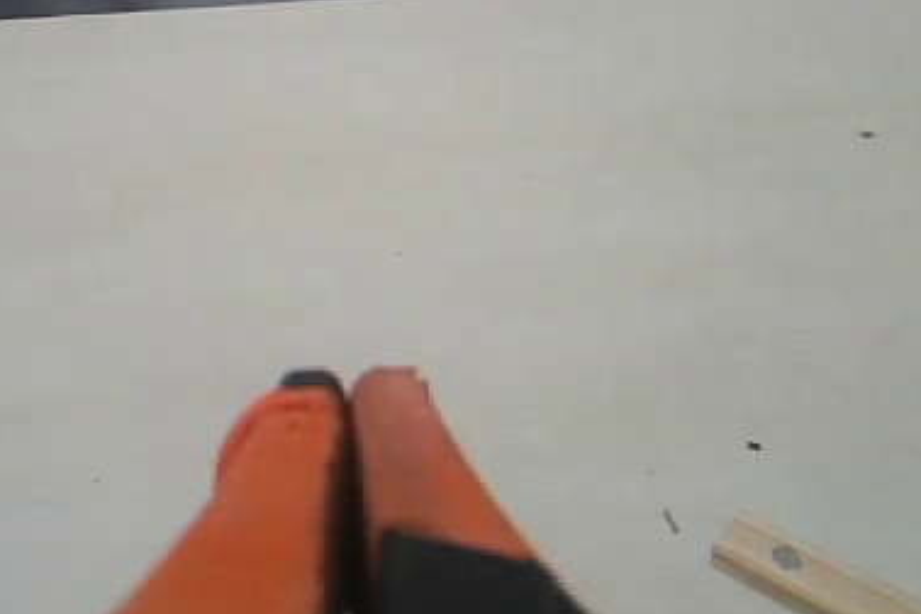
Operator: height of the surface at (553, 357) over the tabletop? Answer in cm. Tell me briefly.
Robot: Its height is 0.0 cm.
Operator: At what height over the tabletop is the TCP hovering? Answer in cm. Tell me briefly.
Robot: I'd estimate 18.8 cm.
